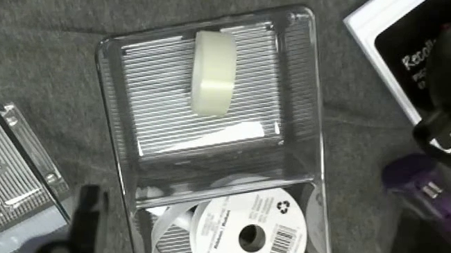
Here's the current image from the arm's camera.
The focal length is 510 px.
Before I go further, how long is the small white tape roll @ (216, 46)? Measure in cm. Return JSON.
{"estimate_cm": 5.3}
